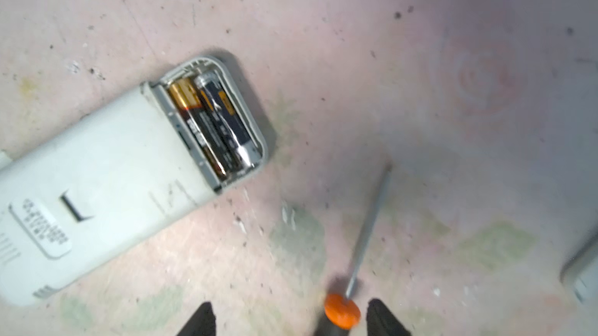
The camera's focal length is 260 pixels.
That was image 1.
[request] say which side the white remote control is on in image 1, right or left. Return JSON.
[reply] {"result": "left"}
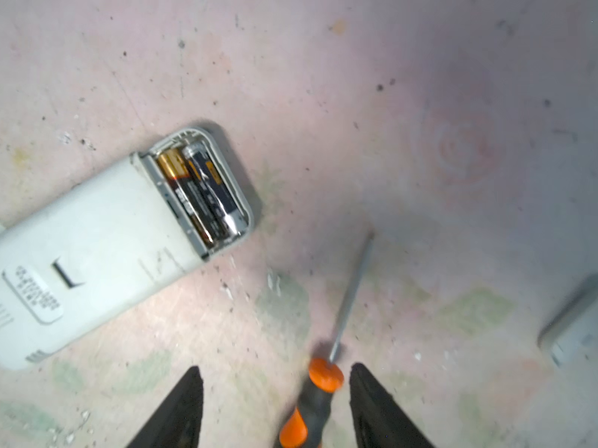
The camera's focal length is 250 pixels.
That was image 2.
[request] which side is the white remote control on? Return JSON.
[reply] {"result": "left"}
